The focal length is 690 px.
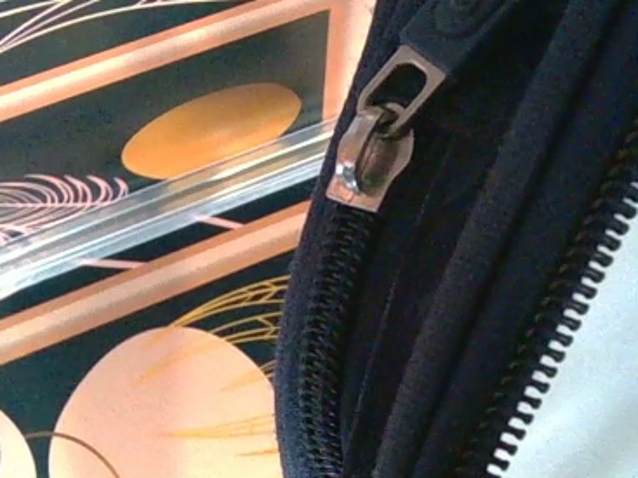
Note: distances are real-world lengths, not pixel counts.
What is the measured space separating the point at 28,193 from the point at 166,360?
216 mm

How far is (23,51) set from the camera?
468mm

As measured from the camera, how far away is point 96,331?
741 millimetres

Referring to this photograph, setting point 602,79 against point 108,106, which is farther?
point 108,106

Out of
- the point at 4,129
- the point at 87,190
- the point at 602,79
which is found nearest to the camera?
the point at 602,79

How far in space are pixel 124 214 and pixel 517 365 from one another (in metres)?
0.711

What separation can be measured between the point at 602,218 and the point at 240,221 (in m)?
0.711

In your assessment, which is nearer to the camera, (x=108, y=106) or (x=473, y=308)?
(x=473, y=308)

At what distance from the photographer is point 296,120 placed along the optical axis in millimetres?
726

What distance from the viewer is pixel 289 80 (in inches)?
25.20

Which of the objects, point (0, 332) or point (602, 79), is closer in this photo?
point (602, 79)

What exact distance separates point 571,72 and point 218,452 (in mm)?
699

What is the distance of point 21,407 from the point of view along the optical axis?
2.357 feet

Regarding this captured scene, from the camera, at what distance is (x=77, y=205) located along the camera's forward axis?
2.338 feet

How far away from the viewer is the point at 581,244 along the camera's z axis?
0.238ft

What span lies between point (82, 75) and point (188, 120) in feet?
0.442

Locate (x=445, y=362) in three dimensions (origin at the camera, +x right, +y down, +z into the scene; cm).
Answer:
(1.4, 1.4, 7.4)

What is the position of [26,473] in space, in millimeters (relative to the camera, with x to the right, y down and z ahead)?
(-299, 241, 702)

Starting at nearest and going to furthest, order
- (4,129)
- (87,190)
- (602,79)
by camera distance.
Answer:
(602,79)
(4,129)
(87,190)

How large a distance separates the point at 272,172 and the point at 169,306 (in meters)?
0.182

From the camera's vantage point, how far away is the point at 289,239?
30.29 inches

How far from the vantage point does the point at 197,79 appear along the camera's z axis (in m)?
0.580

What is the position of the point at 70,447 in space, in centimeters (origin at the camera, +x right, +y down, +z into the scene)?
(-25.8, 21.7, 71.1)
